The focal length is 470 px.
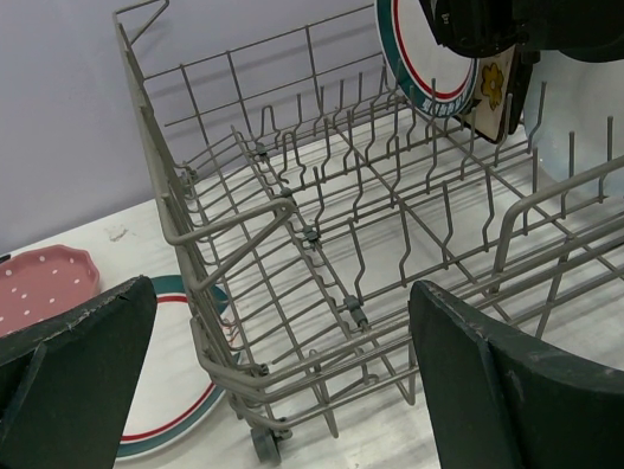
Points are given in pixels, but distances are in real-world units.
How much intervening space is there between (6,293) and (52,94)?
250 mm

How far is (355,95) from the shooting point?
0.695 metres

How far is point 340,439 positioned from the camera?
1.229 ft

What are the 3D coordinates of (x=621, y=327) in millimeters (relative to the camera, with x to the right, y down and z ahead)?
(266, 80, 405)

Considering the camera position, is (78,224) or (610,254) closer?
(610,254)

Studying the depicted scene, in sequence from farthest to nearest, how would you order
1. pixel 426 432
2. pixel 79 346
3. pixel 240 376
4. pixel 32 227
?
1. pixel 32 227
2. pixel 426 432
3. pixel 240 376
4. pixel 79 346

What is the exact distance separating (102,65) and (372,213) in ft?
1.195

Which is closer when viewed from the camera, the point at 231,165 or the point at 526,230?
the point at 526,230

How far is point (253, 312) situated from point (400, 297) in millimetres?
147

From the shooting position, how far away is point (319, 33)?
2.038ft

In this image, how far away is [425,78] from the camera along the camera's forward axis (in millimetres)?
571

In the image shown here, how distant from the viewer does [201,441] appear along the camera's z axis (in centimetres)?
39.1

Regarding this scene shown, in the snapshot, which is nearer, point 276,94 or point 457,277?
point 457,277

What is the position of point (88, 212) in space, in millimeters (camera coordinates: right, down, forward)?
(-318, -31, 647)

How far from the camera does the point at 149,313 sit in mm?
146

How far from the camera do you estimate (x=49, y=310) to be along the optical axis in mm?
522

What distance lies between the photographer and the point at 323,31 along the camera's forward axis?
62.1cm

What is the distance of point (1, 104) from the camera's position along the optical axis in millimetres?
525

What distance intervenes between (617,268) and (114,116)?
1.925ft

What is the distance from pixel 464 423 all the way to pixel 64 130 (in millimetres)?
605

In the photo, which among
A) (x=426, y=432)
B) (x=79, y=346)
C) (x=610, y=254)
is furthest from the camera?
(x=610, y=254)

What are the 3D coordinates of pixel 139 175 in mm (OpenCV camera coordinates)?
(-243, -82, 644)

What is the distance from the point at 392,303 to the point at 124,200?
41.8 centimetres
